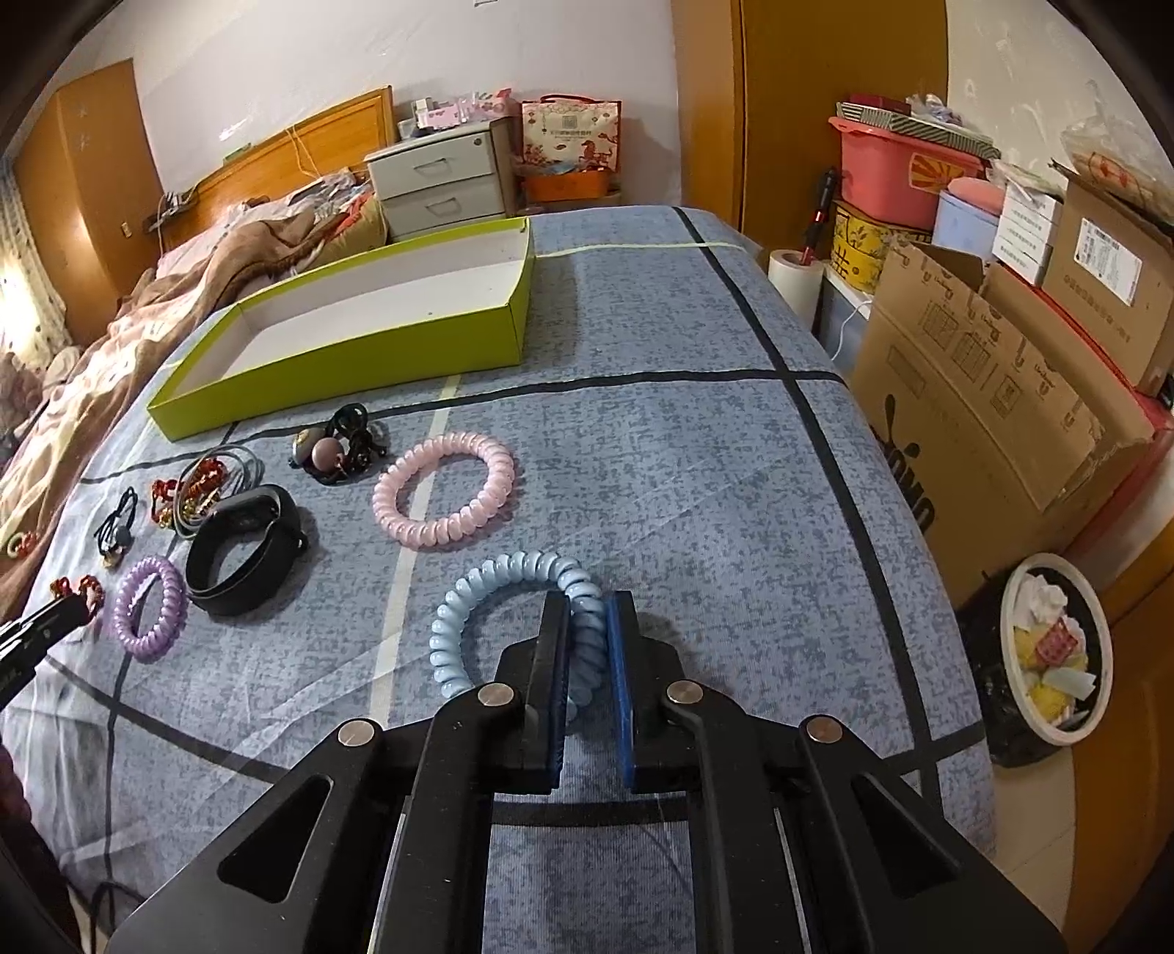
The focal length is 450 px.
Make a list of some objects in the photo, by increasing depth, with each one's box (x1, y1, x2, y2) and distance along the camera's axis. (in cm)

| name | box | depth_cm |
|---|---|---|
| pink spiral hair tie | [372, 432, 514, 550] | 14.7 |
| black hair tie | [290, 403, 387, 485] | 17.5 |
| cardboard box | [147, 219, 534, 440] | 26.4 |
| white paper roll | [768, 250, 824, 330] | 86.7 |
| gray drawer cabinet | [366, 119, 517, 240] | 104.1 |

